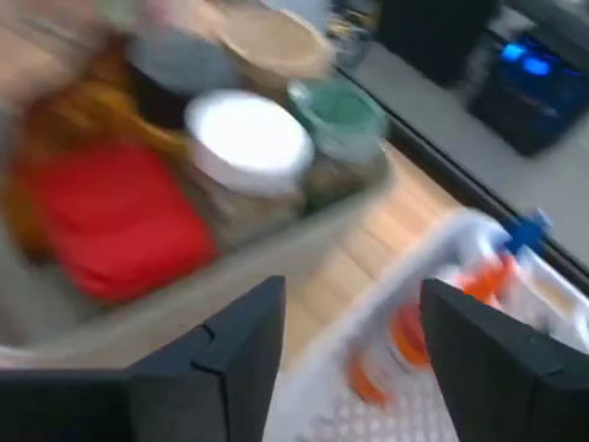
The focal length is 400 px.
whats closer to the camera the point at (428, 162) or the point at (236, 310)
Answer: The point at (236, 310).
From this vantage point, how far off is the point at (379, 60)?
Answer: 89.6 inches.
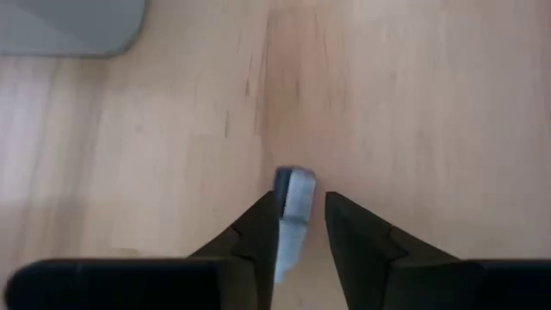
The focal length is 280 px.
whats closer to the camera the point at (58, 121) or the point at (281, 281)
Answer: The point at (281, 281).
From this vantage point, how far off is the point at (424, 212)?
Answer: 4.8 inches.
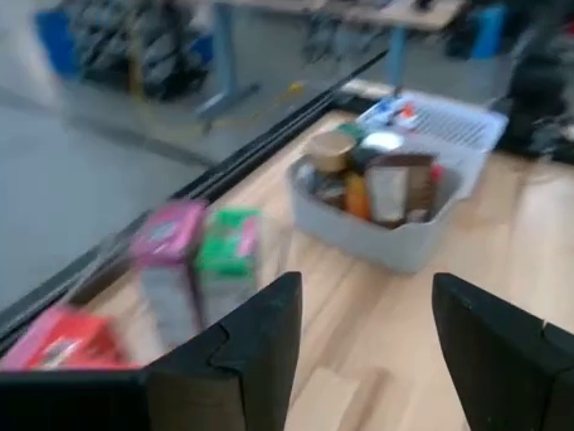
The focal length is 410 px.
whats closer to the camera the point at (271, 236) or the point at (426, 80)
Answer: The point at (271, 236).
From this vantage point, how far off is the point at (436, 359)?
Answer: 14.7 inches.
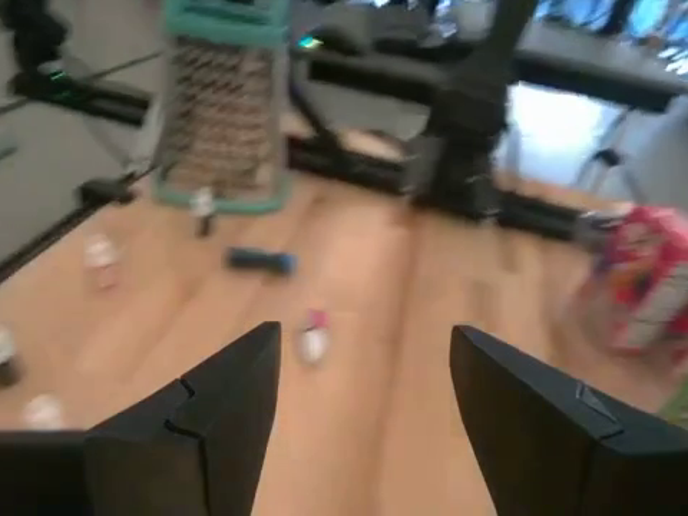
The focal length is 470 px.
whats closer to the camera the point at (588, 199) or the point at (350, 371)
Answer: The point at (350, 371).
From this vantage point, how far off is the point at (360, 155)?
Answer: 25.2 inches.
